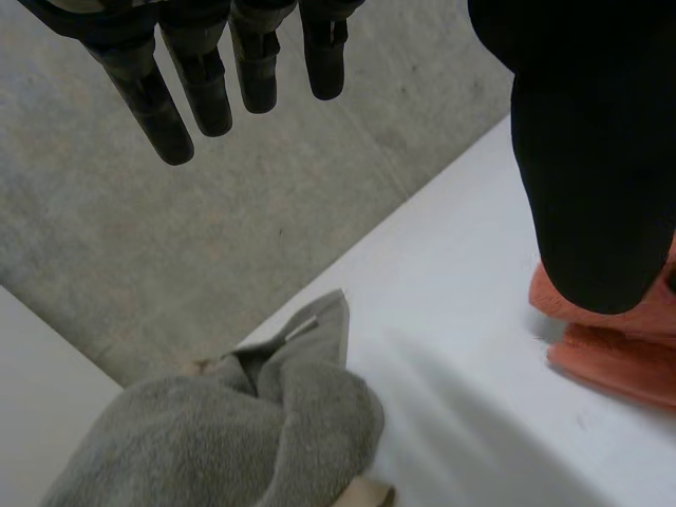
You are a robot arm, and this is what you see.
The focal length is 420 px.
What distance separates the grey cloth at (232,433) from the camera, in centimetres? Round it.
approximately 29 centimetres
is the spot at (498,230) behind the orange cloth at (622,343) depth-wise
yes
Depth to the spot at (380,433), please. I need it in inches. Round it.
approximately 12 inches
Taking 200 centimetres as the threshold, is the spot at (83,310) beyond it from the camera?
no
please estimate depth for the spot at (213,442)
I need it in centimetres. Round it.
approximately 28 centimetres
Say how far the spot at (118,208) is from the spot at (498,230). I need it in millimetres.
approximately 533 millimetres
